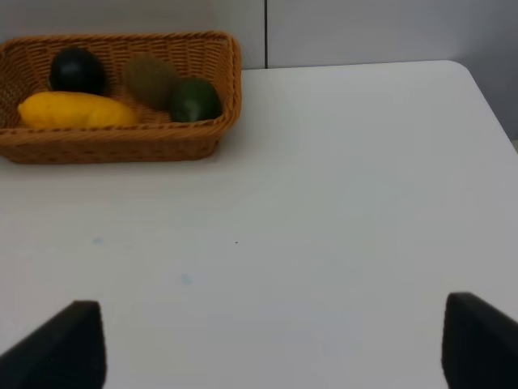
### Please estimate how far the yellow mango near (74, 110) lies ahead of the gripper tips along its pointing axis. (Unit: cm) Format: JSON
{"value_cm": 38.6}

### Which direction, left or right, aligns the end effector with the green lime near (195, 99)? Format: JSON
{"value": "left"}

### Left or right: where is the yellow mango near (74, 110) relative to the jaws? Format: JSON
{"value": "left"}

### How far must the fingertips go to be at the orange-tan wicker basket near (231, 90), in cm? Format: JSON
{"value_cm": 40.2}

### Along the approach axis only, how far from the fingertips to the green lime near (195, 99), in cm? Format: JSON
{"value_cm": 40.0}

